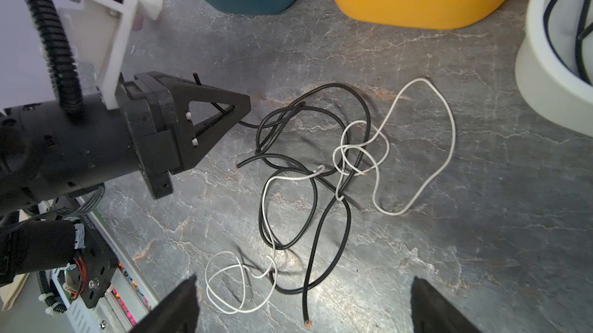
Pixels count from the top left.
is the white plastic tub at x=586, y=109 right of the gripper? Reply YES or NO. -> YES
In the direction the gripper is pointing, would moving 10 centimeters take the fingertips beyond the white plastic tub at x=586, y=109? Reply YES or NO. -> YES
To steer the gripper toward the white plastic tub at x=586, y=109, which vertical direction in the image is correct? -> Up
